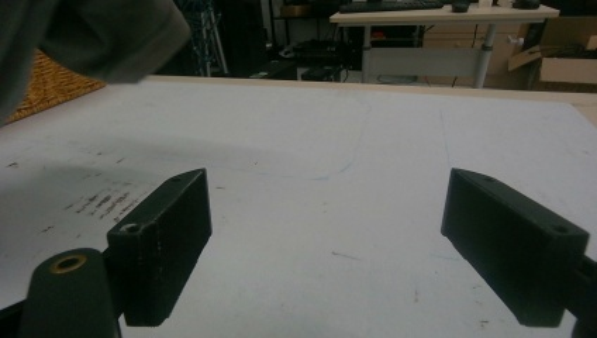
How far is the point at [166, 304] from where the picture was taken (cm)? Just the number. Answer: 7.1
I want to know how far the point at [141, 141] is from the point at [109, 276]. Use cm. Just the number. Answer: 26.8
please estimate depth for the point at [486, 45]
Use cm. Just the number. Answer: 140.1
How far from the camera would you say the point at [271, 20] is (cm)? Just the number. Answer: 291.4
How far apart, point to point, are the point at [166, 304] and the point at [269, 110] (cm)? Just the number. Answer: 29.0
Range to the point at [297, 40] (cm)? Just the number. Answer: 318.0
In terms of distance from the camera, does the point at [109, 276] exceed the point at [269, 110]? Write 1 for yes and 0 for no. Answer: 0
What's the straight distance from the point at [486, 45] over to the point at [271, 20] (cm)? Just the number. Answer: 206.8
